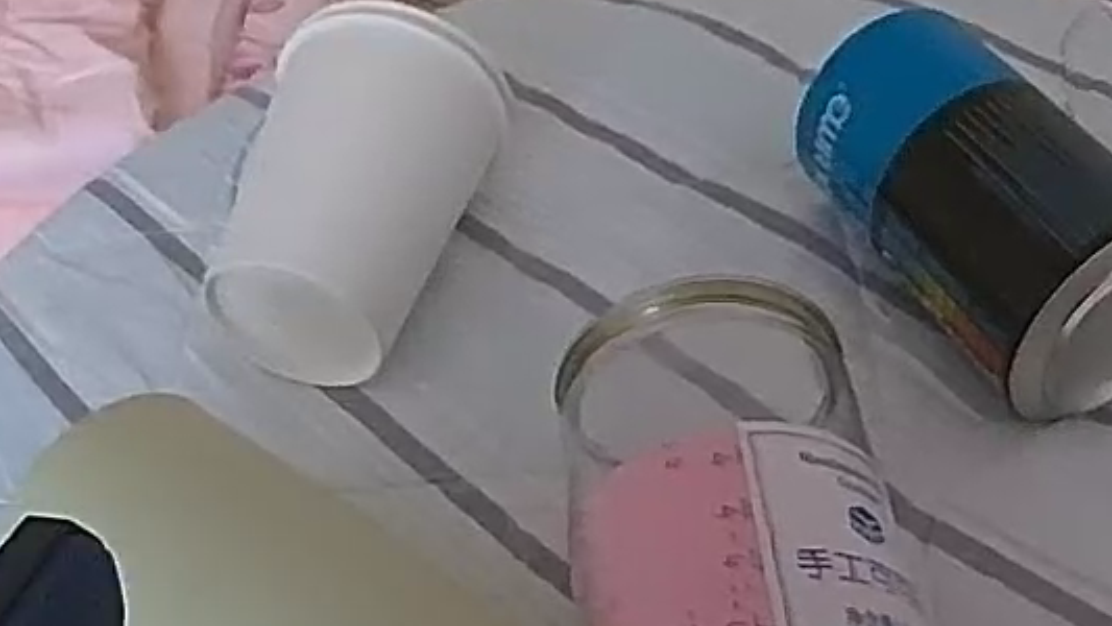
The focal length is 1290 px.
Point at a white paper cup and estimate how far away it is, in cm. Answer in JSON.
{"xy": [387, 115], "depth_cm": 34.7}
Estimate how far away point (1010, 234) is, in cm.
30.1
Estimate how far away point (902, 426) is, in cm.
32.0
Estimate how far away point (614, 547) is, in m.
0.235
